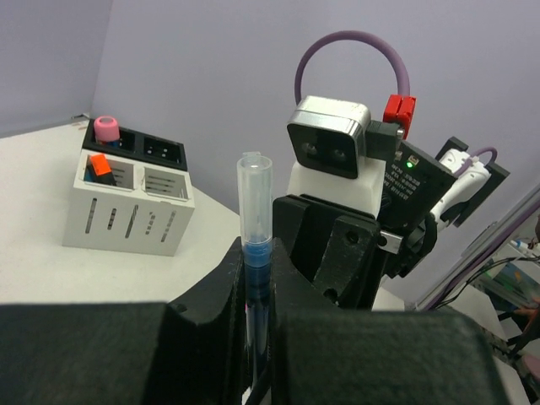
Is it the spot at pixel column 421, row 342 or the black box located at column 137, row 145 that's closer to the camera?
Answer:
I'd say the spot at pixel column 421, row 342.
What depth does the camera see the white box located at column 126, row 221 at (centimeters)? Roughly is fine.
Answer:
It's roughly 55 cm from the lens.
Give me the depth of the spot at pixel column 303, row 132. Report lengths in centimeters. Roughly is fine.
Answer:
Depth: 18 cm.
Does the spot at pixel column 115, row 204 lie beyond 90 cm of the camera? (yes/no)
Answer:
no
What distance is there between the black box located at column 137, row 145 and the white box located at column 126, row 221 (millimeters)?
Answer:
~176 mm
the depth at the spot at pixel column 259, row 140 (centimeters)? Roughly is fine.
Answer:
It's roughly 80 cm from the lens.
